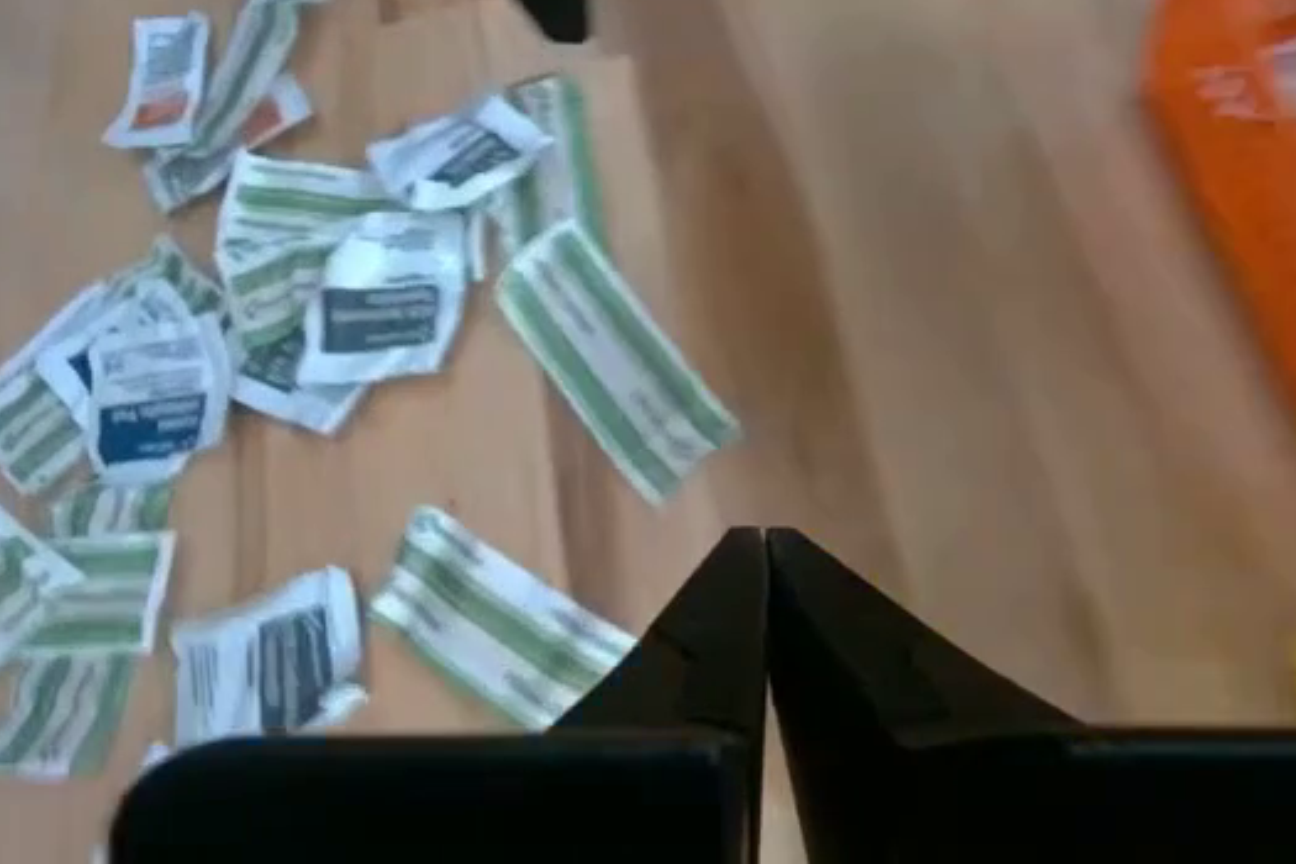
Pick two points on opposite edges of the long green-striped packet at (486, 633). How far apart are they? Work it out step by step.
Physical size ≈ 3.3 cm
Edges: (456, 679), (528, 572)
Size in the image = √((528 − 456)² + (679 − 572)²) = 129 px
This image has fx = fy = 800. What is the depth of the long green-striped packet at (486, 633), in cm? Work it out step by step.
Distance = focal length × physical size / size in the image = 800 × 3.3 / 129 = 20.5 cm
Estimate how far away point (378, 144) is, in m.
0.264
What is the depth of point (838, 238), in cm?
23.6
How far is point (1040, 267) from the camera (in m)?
0.225
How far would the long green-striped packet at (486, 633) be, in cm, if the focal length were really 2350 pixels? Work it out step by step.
Distance = focal length × physical size / size in the image = 2350 × 3.3 / 129 = 60.1 cm
